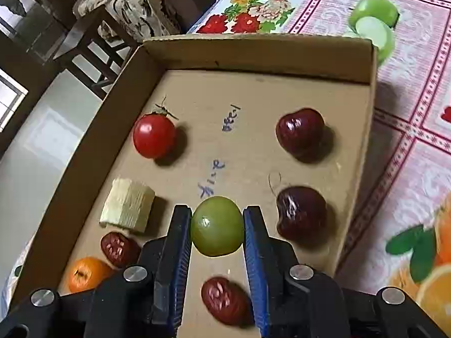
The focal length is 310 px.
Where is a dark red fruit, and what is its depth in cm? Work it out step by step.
Location: (299, 131)
Opposite edges: (278, 141), (324, 124)
Size in pixels = √((324 - 278)² + (141 - 124)²) = 49 px
True size ≈ 2.9 cm
Depth = focal length × true size / size in pixels = 310 × 2.9 / 49 = 18.3 cm
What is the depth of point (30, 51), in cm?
249.6
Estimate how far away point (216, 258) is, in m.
0.175
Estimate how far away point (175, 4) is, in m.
1.377
